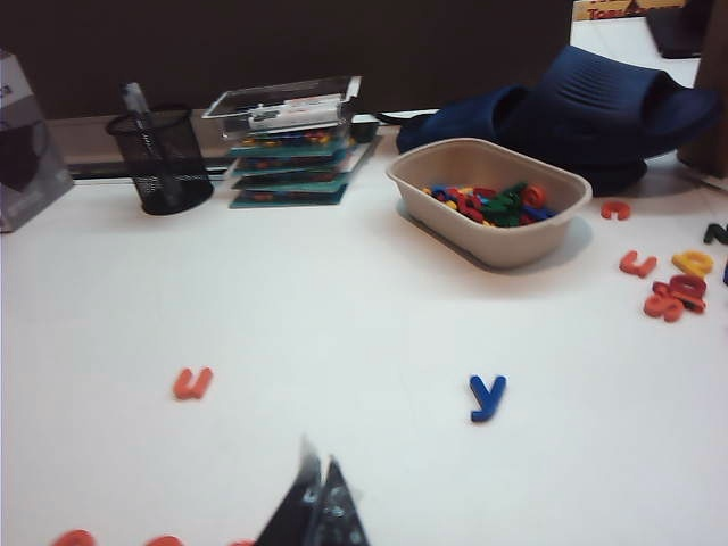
The camera sees point (x=553, y=451) at a depth of 28.5 centimetres.
The Euclidean distance from point (x=553, y=451) to point (x=465, y=358) measures 8.3 centimetres.
Point (x=496, y=464) appears at a camera distance of 28.2 centimetres.
Between point (x=201, y=514) and point (x=465, y=358), the lens is nearest to point (x=201, y=514).
Point (x=581, y=370) has a depth from the camera of 32.9 centimetres.
Point (x=280, y=429) has a depth from the camera of 32.0 centimetres.
Along the camera's viewing axis, point (x=527, y=361) is 34.0 centimetres out.
